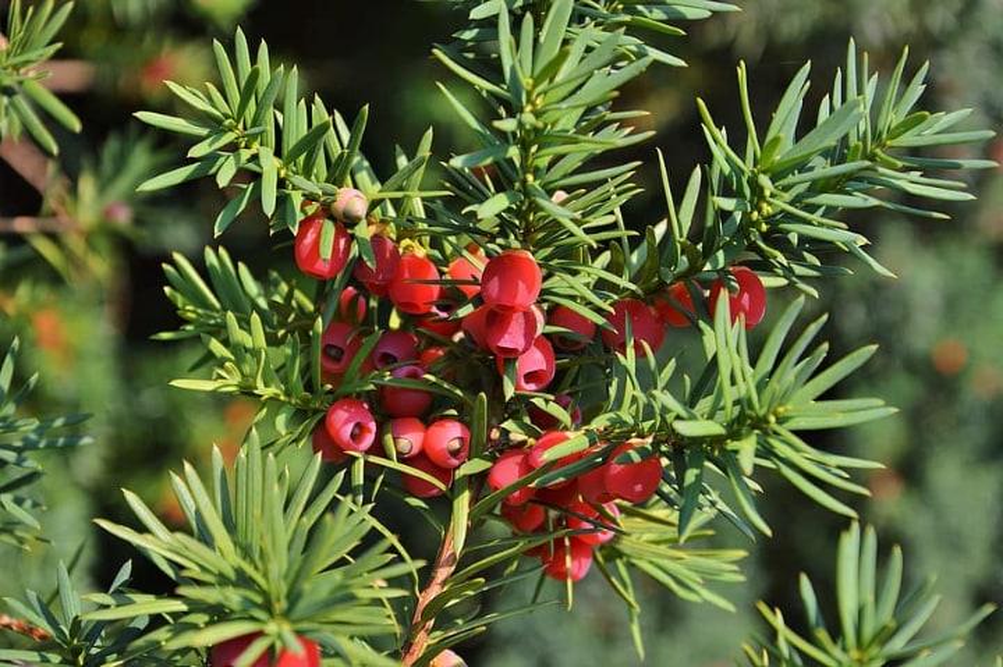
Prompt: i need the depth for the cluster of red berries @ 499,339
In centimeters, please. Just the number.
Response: 27.7

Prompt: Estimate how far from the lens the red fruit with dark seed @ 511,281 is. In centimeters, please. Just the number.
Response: 27.1

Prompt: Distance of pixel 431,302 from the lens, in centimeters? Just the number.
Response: 30.1

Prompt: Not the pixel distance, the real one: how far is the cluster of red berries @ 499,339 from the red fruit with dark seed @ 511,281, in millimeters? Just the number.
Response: 12

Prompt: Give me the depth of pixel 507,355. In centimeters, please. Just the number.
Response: 28.1

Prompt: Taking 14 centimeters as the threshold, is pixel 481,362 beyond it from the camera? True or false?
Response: True.

